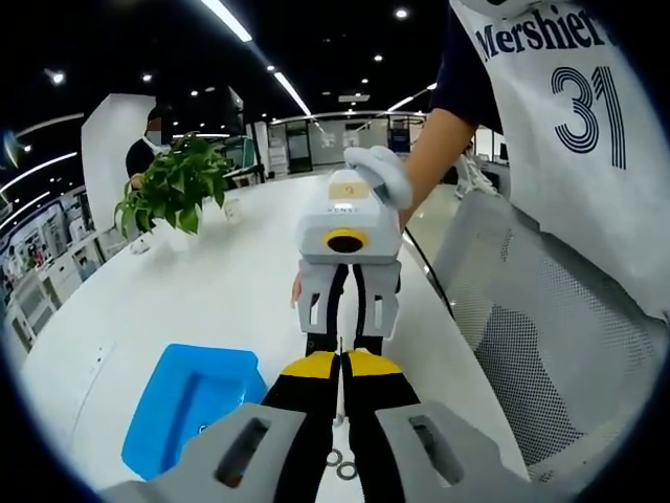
Pixel <489, 242> has a depth from the camera of 268 millimetres.
Pixel <446, 277> and pixel <205, 341> sit about 386 millimetres from each other.
The direct distance between pixel <191, 309> and pixel <468, 181> works out to 2390 millimetres.
The distance between the lens and pixel <364, 261> is 176 millimetres.
Along the depth axis, pixel <468, 181> lies beyond pixel <382, 205> by 1747 millimetres.
The photo places pixel <191, 309> at a depth of 322 millimetres.
Between pixel <489, 242> and pixel <364, 261>, the distance is 222 millimetres.
Pixel <446, 277> lies at roughly 333 millimetres from the camera.
